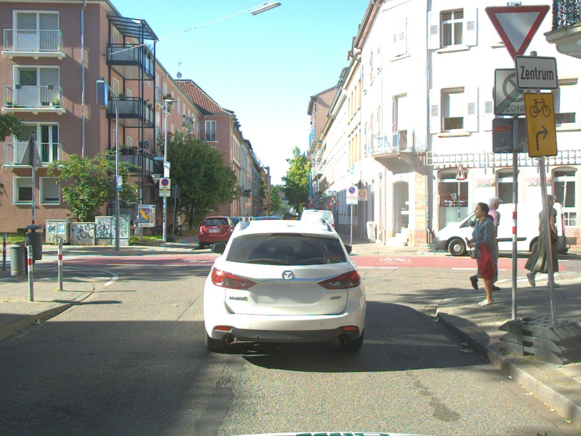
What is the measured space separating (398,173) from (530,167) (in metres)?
6.13

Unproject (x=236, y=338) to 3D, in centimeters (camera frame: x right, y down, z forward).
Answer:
(-53, 113, 579)

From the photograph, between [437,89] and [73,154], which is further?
[73,154]

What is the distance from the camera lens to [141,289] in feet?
39.2

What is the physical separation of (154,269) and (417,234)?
15.2m

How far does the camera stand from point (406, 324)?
8416 millimetres

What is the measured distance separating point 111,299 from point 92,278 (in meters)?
3.47

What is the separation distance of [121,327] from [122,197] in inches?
867

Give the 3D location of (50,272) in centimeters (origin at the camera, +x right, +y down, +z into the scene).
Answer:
(-591, 128, 1468)

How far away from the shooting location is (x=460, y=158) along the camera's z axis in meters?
26.9

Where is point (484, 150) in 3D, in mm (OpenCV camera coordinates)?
(8857, -2946, 26422)

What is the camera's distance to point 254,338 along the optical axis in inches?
231

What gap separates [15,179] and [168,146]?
12.6 metres

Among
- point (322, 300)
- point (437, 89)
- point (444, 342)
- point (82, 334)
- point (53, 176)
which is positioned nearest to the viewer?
point (322, 300)

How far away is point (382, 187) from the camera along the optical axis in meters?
31.8

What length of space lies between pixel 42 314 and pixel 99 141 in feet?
79.5

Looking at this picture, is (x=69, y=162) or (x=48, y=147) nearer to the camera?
(x=69, y=162)

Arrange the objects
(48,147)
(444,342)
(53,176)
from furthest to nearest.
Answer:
(48,147)
(53,176)
(444,342)

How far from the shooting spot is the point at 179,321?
861 centimetres

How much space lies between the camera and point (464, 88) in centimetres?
2688

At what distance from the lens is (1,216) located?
103 feet

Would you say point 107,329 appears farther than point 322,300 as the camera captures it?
Yes

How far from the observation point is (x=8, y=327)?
307 inches
